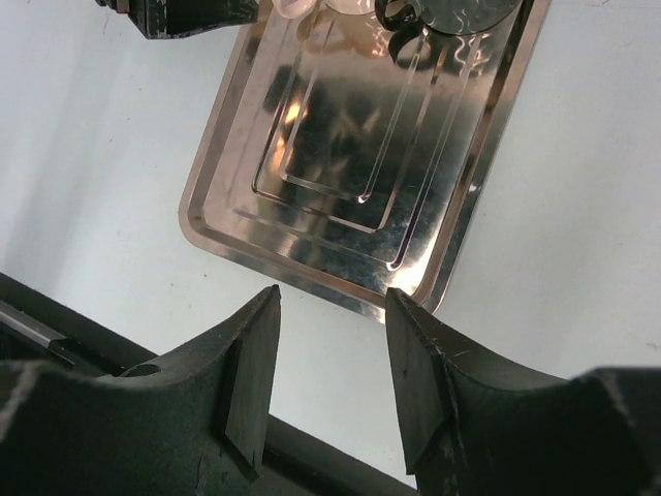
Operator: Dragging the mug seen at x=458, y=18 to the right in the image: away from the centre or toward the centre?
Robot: Away from the centre
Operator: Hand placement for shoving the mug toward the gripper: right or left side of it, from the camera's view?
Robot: Right
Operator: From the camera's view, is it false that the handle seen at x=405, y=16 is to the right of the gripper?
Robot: No
